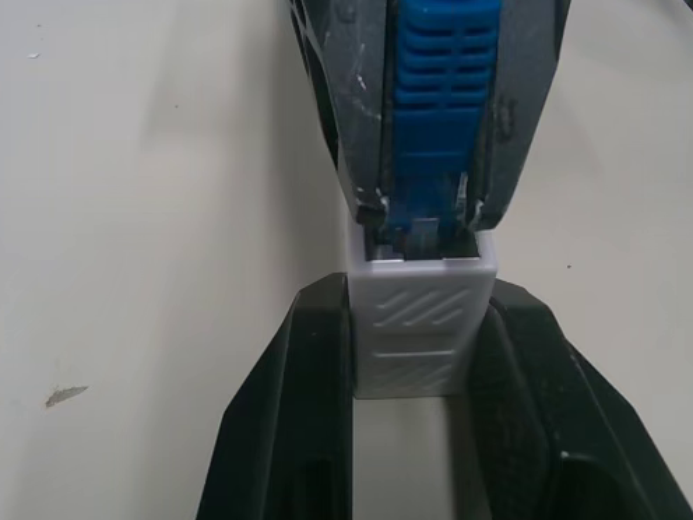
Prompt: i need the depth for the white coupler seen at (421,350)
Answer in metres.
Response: I'd say 0.085 m.

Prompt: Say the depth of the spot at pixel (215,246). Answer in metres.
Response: The depth is 0.121 m.

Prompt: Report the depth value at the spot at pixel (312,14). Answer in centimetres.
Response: Around 6.5 cm.

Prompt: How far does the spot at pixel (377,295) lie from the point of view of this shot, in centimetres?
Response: Close to 7.7 cm.

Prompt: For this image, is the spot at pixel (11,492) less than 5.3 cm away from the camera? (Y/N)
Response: N.

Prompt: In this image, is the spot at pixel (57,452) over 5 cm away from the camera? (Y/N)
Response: Y.

